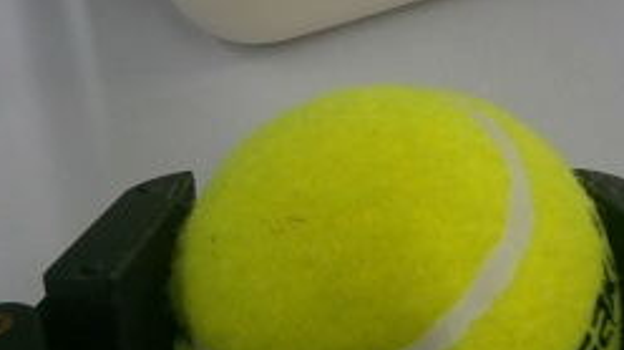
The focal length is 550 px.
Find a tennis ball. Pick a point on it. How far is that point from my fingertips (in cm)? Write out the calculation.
Where the fingertips would meet: at (384, 260), depth: about 11.2 cm
Tennis ball: at (391, 288), depth: about 6.8 cm
Ahead = object depth - fingertip depth = 6.8 - 11.2 = -4.4 cm
Right of the fingertips: about -0.3 cm
Down from the fingertips: about 0.0 cm
Straight-line distance = sqrt(ahead^2 + right^2 + down^2) = sqrt((-4.4)^2 + (-0.3)^2 + 0.0^2) = 4.4 cm
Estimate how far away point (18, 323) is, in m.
0.070
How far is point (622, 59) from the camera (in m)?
0.189
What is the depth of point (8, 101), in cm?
18.6
